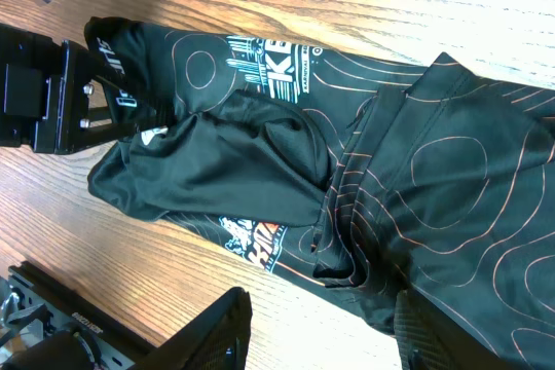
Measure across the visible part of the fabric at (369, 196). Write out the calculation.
Physical span ~ 18.4 cm
Edges: (341, 306), (403, 65)
Span in the image = sqrt((403 - 341)**2 + (306 - 65)**2) = 249 px
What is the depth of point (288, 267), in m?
0.28
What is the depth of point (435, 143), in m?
0.20
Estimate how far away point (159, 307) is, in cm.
35.6
